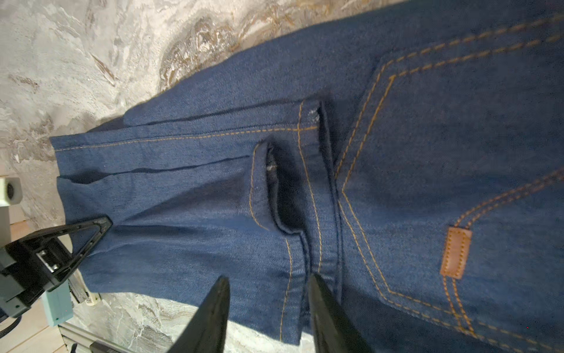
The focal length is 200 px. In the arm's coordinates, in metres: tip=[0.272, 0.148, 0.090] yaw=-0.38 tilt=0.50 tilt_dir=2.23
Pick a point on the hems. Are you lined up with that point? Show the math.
Hems: pixel (308, 171)
Spot straight below the gripper: (309, 226)
Gap right in the picture ≈ -0.001 m
Gap up in the picture ≈ 0.041 m
Picture right, in the arm's axes = (cos(yaw), sin(yaw)) = (cos(-0.38), sin(-0.38)) = (0.929, -0.371)
Picture up, in the arm's axes = (-sin(yaw), cos(yaw)) = (0.371, 0.929)
Move = gap right · picture right + gap up · picture up = -0.001 · (0.929, -0.371) + 0.041 · (0.371, 0.929) = (0.014, 0.038) m
New position = tip + move = (0.272, 0.148) + (0.014, 0.038) = (0.286, 0.186) m
Distance to move = √(0.014² + 0.038²) = 0.040 m
Lined up (within 0.02 m)? 0.040 ≥ 0.02, so no
